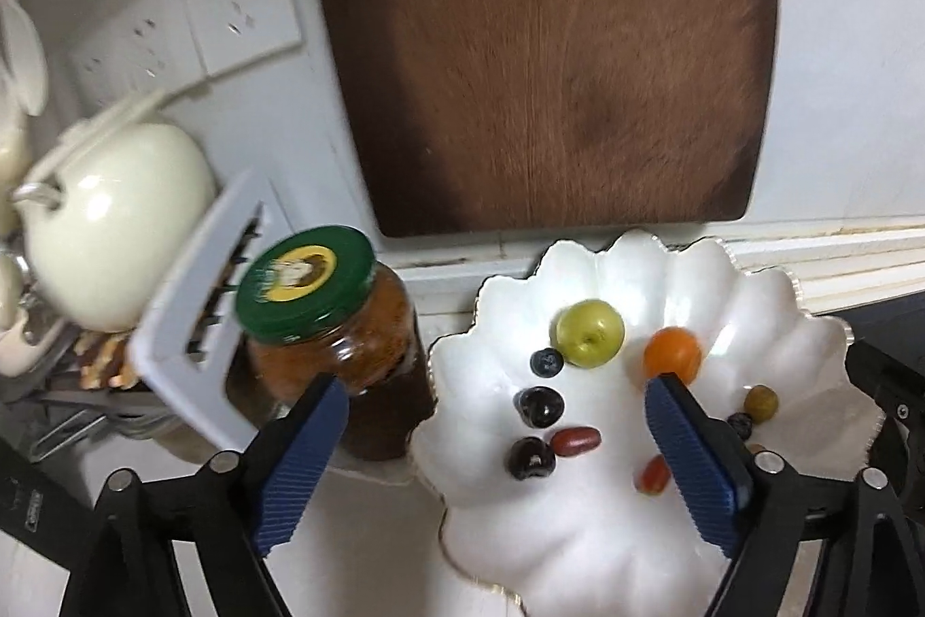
Depth comparison of the green fruit at column 589, row 333 and the white scalloped bowl at column 601, row 563: the farther is the green fruit.
Going straight from the green fruit at column 589, row 333 to the white scalloped bowl at column 601, row 563 covers 15.0 centimetres.
The green fruit at column 589, row 333 has a width of 4.7 centimetres.
